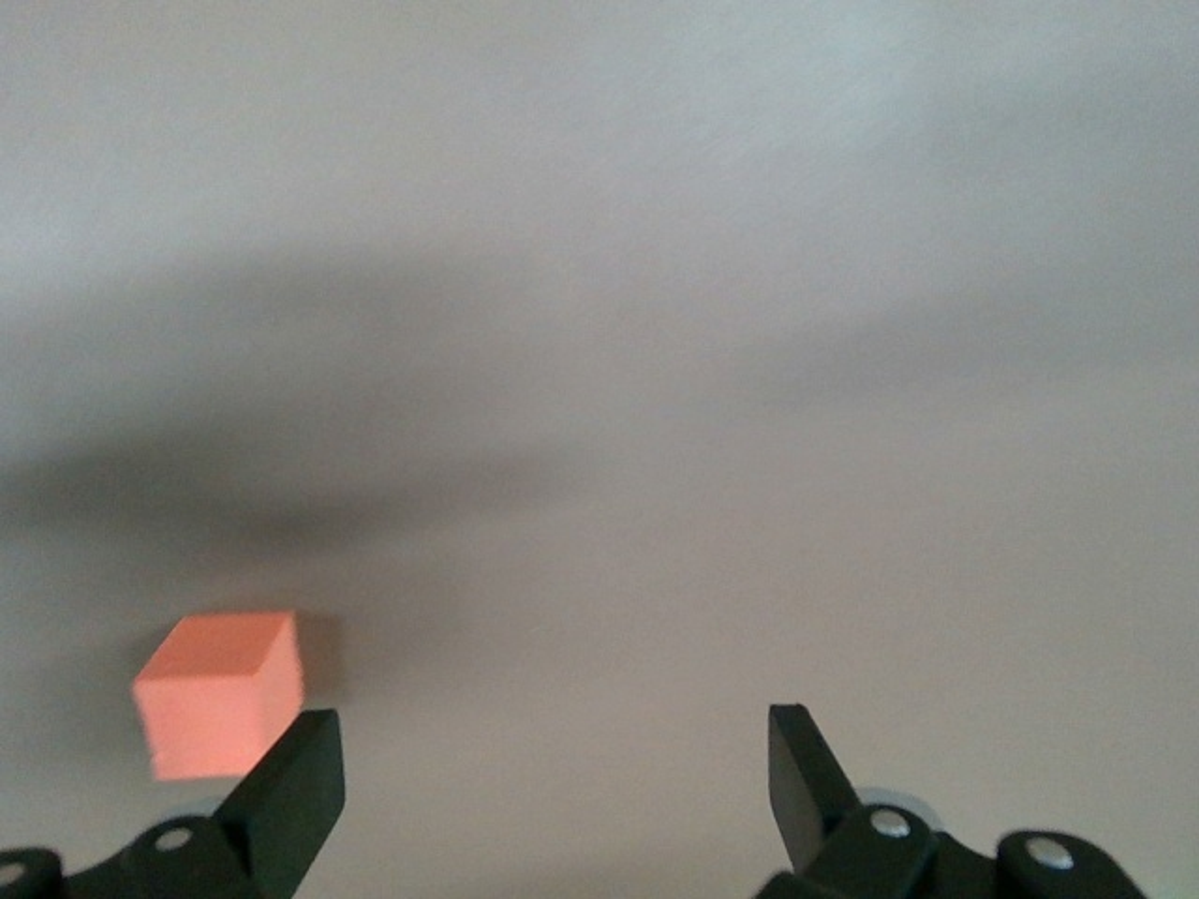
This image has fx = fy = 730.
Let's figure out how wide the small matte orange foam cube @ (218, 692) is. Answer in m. 0.088
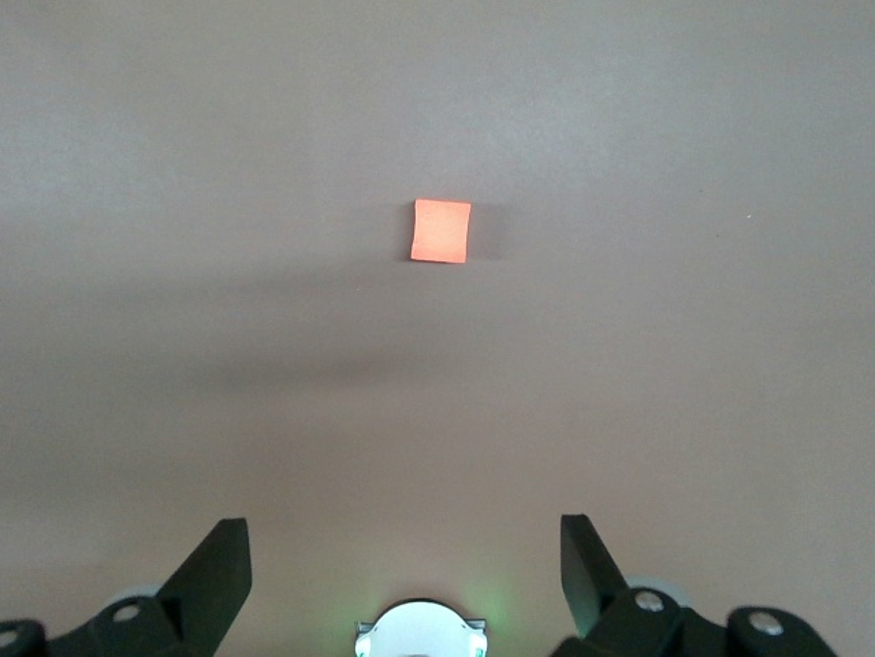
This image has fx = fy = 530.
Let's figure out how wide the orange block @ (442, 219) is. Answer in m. 0.057
